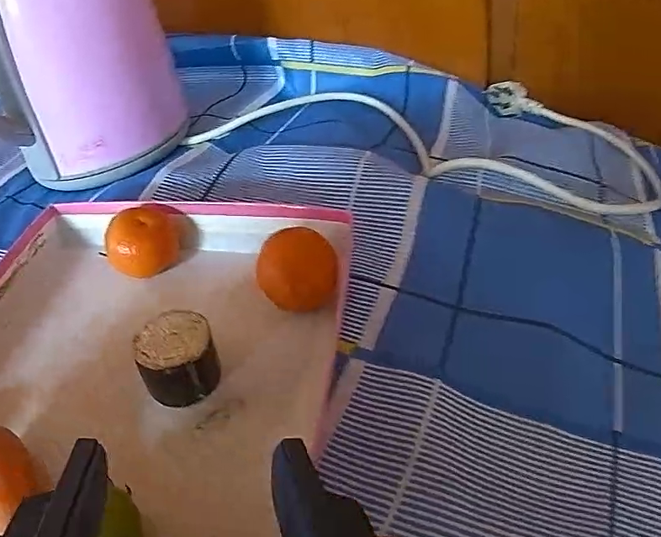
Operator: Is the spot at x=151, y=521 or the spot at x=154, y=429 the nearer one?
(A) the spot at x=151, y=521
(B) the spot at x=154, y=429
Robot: A
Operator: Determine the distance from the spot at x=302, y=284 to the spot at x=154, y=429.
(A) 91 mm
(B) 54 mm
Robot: A
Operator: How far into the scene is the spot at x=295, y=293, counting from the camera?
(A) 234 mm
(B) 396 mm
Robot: A
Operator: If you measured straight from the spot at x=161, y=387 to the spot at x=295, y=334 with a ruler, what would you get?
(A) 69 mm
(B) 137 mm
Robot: A
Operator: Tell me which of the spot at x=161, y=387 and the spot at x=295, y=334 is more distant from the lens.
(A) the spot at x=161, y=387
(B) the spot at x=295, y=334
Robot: B
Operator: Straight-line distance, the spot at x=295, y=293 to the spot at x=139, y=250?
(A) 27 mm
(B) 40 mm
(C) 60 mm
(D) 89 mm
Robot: D
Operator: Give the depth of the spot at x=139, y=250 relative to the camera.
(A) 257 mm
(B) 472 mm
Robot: A
